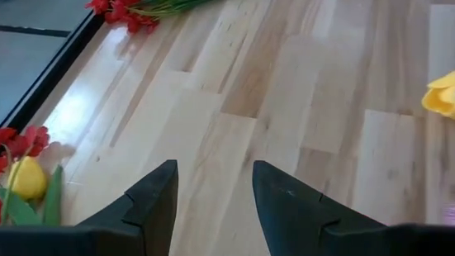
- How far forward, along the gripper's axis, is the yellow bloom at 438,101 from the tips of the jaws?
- 10.1 centimeters
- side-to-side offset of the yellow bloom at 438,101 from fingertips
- right by 17.6 centimeters
